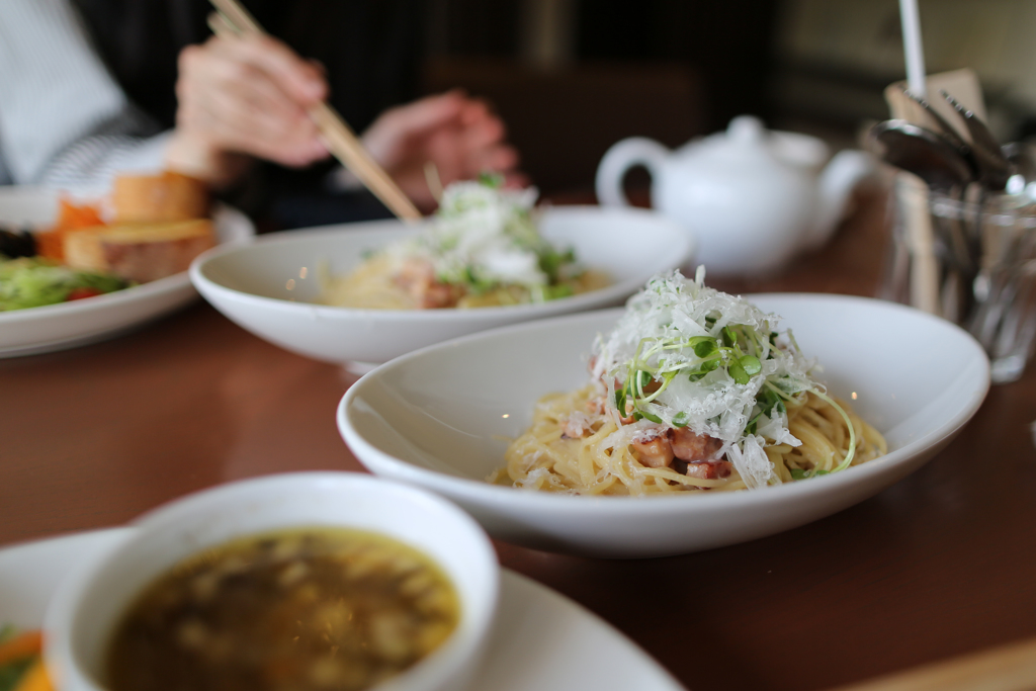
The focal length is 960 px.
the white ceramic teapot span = 6.6 inches
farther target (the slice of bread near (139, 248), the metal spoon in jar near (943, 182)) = The slice of bread
